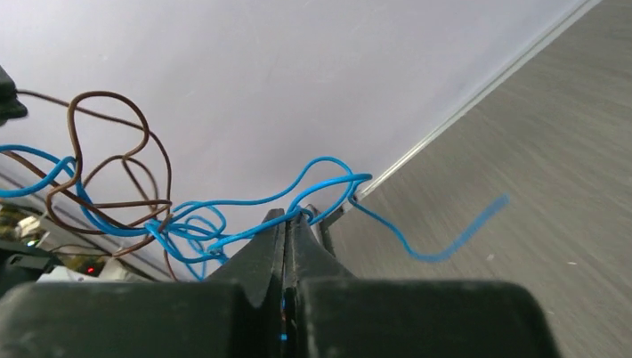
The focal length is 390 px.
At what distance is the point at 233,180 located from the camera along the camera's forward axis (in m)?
0.656

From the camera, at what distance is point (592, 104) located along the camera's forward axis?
40.8 centimetres

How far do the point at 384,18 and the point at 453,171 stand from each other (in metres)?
0.245

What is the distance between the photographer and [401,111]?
637 mm

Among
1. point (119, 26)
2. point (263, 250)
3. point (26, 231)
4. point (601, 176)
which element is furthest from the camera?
point (26, 231)

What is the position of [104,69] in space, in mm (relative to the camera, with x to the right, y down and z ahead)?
(-307, -160, 536)

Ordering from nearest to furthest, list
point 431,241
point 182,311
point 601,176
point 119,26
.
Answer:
point 182,311, point 601,176, point 431,241, point 119,26

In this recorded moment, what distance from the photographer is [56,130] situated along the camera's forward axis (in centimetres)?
56.7

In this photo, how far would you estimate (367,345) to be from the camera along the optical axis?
3.1 cm

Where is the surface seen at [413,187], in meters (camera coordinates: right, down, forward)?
(0.131, 0.011, 0.528)

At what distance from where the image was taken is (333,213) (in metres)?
0.639

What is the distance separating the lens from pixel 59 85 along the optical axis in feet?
1.763

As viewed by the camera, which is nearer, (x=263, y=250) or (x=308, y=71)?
(x=263, y=250)

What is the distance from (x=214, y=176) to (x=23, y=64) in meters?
0.320

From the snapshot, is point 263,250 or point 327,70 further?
point 327,70

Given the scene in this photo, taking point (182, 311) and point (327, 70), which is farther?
point (327, 70)

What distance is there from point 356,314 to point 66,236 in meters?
0.732

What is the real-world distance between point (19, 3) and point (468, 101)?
2.113ft

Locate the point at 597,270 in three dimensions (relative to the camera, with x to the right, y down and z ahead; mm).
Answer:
(219, 71, 312)

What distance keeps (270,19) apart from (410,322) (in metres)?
0.565

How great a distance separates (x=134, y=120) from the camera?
0.580m

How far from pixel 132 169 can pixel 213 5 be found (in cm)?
29.3

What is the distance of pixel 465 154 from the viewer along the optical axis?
0.497 metres
